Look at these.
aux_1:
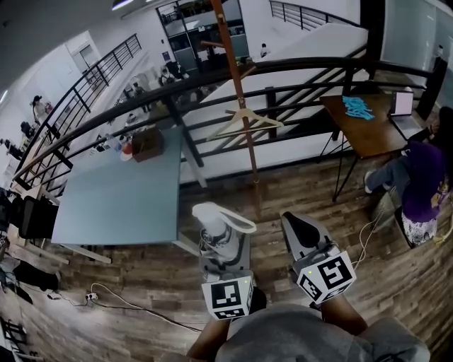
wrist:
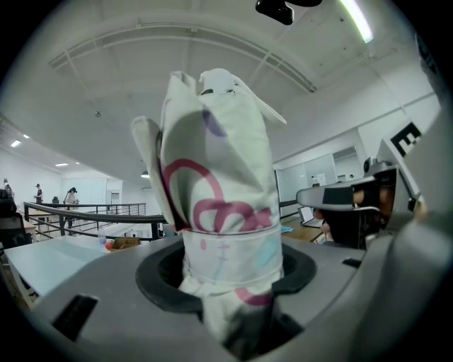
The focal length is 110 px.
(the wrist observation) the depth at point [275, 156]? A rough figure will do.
about 3.4m

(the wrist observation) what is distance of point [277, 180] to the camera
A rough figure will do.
about 5.3m

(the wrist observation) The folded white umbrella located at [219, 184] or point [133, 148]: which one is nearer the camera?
the folded white umbrella located at [219, 184]

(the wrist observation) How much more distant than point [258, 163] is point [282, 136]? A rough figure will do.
about 3.0m

